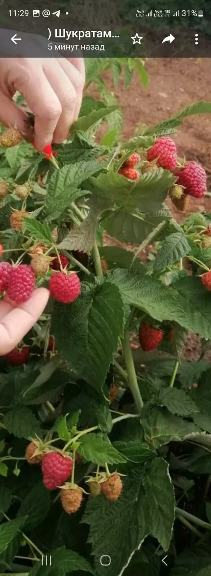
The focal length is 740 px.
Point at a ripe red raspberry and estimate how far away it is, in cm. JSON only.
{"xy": [55, 469], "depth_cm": 51.2}
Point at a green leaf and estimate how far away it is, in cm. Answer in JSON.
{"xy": [90, 331], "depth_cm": 54.8}
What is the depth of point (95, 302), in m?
0.55
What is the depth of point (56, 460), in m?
0.52
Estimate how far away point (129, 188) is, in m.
0.51
